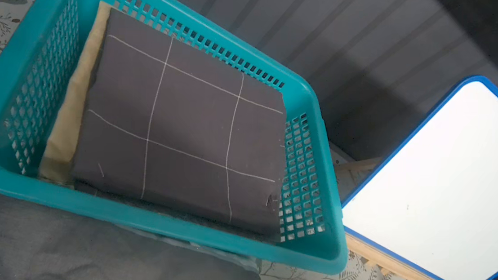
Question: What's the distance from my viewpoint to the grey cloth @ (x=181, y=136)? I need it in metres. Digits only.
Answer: 0.329

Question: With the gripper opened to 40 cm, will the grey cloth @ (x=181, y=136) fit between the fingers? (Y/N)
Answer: Y

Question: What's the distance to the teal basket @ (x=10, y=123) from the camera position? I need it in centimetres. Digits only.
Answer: 21.8

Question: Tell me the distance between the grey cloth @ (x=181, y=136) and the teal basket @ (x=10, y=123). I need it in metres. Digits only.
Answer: 0.157

